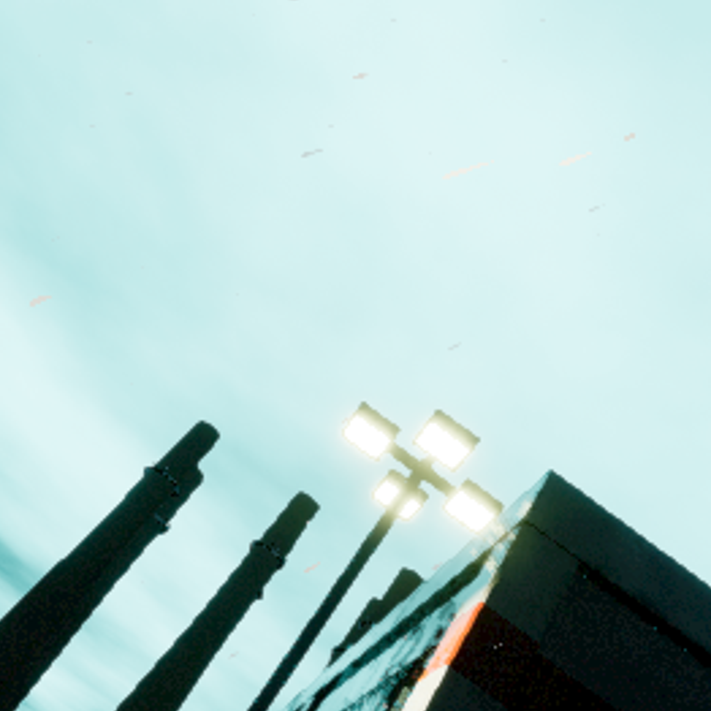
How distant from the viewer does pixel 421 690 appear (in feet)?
34.3

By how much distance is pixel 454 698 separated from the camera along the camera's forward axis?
396 inches

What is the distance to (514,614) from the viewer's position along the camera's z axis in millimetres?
10934

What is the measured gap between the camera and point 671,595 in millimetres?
11776

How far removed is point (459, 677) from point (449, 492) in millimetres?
2657

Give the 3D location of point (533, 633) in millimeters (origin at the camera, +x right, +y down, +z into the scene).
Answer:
(2377, 3712, 10864)

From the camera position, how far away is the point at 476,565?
13156mm

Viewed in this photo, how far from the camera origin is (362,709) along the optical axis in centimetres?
1548

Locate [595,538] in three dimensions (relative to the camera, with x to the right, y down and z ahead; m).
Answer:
(3.48, 2.68, 11.92)

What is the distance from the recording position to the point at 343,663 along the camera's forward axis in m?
19.4

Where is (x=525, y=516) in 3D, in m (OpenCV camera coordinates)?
(2.42, 2.33, 11.77)

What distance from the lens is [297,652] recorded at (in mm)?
10036

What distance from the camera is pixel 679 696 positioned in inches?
441

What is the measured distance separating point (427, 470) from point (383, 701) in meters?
4.80
